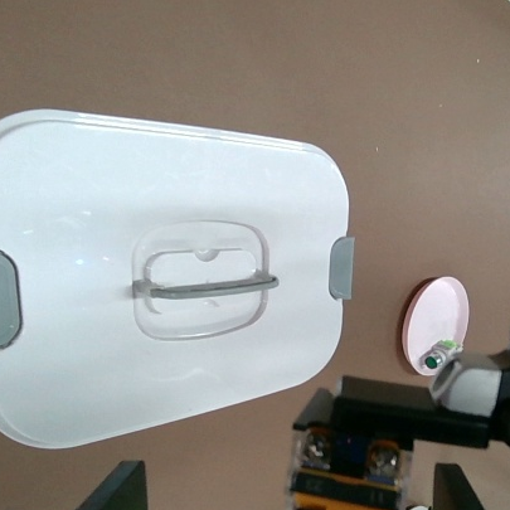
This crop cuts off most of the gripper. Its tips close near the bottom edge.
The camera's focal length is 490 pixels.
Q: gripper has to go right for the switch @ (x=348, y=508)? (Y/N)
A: Y.
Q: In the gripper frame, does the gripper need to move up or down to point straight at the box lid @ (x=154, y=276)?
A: Shift up.
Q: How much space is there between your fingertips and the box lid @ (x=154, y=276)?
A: Close to 0.253 m.
